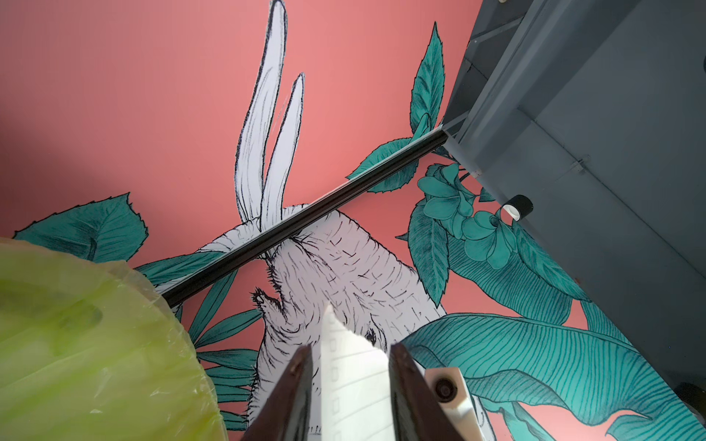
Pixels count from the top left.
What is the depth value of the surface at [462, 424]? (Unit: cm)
About 19.8cm.
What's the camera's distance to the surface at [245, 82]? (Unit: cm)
About 32.4cm.
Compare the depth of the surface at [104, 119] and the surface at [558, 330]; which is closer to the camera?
The surface at [104, 119].
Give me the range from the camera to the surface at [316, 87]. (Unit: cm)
About 39.5cm.
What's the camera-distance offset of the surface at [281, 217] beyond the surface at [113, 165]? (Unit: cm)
About 31.4cm.
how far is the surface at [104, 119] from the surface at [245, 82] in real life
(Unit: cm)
About 15.5cm.
